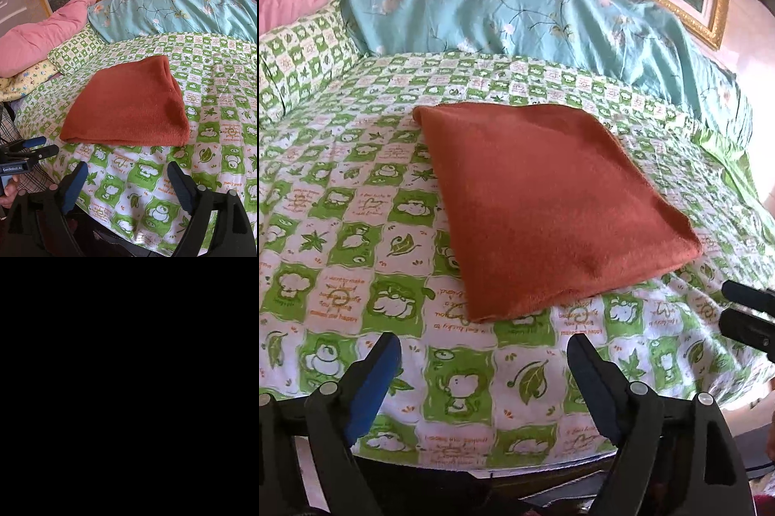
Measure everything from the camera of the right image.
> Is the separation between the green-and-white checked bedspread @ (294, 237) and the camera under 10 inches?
yes
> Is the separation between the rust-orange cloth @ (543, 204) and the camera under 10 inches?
yes
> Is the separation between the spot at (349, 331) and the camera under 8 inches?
yes
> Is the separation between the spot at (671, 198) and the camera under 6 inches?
no
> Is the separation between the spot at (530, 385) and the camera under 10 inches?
yes
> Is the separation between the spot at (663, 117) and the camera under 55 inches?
yes
